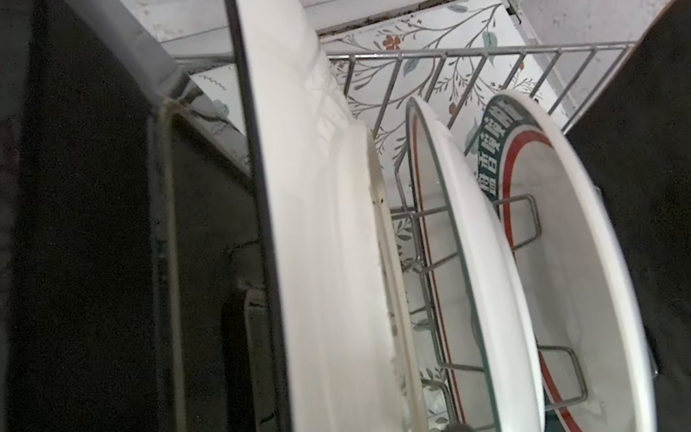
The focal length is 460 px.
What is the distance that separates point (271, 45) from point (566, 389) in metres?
0.246

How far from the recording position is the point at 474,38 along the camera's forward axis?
39.1 cm

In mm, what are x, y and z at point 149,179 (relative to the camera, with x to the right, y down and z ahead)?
(-43, -8, 107)

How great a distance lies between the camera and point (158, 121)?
0.114m

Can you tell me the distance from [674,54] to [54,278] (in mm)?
214

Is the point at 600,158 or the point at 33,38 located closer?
the point at 33,38

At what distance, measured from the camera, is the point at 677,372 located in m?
0.229

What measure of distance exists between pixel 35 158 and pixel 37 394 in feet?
0.120

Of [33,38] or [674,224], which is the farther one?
[674,224]

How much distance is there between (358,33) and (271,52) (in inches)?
12.12

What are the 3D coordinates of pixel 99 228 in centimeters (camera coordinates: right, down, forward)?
(-4.7, 0.2, 9.3)

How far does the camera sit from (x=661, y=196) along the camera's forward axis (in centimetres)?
20.8

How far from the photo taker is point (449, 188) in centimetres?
14.0

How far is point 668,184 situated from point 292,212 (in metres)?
0.199

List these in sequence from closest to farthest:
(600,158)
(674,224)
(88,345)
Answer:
1. (88,345)
2. (674,224)
3. (600,158)

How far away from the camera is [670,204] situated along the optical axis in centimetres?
20.3

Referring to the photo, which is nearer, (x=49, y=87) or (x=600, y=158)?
(x=49, y=87)

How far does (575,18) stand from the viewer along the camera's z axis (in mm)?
425

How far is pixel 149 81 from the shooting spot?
119 mm

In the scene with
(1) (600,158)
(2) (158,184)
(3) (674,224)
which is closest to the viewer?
(2) (158,184)

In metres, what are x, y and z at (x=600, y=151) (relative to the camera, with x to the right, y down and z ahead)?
(0.147, -0.035, 0.252)

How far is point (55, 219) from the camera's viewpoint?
0.085 m
